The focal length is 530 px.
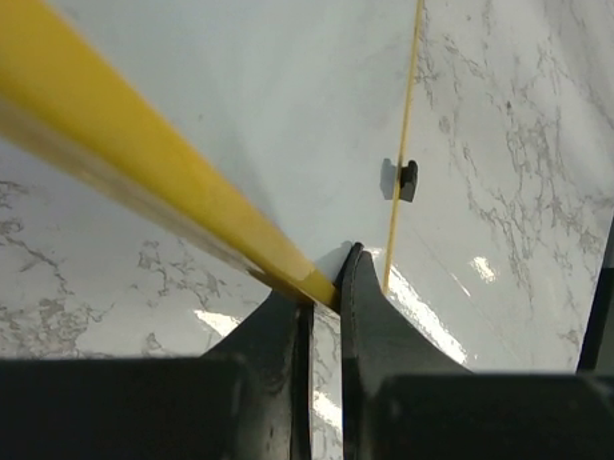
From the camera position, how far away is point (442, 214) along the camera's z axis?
352mm

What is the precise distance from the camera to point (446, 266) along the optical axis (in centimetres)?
35.3

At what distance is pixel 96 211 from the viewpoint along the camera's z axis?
0.20 meters

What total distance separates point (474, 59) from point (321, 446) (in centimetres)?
36.3

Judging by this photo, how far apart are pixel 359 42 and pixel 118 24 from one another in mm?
146

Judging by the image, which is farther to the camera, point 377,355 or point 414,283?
point 414,283

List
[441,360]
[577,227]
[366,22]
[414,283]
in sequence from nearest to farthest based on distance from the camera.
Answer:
[441,360], [366,22], [414,283], [577,227]

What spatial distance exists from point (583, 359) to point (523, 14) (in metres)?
0.33

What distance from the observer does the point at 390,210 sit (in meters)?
0.32

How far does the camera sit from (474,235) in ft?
1.23

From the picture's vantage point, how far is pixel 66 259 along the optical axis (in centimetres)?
19.8

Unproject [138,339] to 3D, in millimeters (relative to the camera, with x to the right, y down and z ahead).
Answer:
(-67, 43, 215)

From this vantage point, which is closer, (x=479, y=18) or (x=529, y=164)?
(x=479, y=18)

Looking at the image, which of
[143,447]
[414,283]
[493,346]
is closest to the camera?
[143,447]

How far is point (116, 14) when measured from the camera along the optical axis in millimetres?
201

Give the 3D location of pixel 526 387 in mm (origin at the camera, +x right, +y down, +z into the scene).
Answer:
(14, 10, 34)

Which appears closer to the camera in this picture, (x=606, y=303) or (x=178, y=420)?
(x=178, y=420)

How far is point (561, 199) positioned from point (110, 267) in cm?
41.4

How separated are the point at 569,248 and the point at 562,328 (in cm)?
7.6

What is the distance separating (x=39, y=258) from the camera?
19.2 centimetres

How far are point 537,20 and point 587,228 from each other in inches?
8.37

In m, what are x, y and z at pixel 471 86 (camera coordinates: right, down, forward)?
(0.125, -0.109, 0.384)

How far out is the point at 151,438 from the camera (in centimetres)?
3.3
